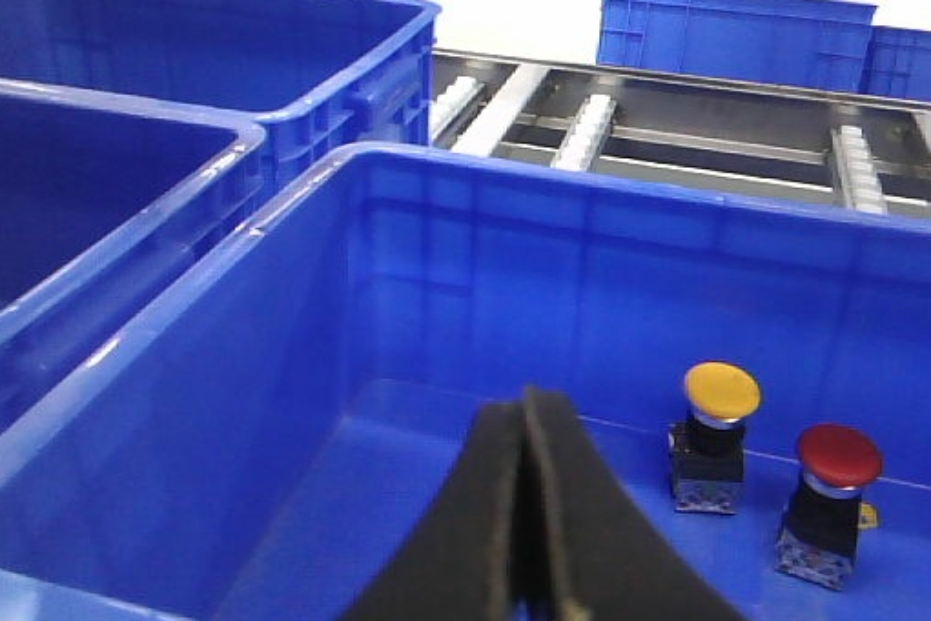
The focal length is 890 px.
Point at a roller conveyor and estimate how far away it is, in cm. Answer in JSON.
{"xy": [731, 139], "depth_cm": 98.0}
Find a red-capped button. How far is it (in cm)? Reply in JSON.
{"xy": [831, 503], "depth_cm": 39.3}
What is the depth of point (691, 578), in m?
0.075
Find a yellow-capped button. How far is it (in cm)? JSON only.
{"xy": [716, 434], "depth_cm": 42.8}
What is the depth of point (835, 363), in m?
0.453
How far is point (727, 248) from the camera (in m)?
0.440
